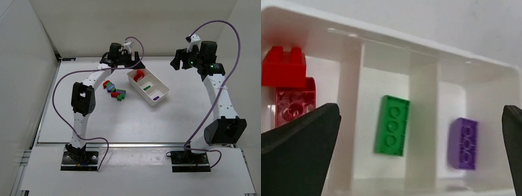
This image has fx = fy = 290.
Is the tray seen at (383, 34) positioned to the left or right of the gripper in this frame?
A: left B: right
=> A
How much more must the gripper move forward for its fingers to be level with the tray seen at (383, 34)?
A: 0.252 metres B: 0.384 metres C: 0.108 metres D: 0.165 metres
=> C
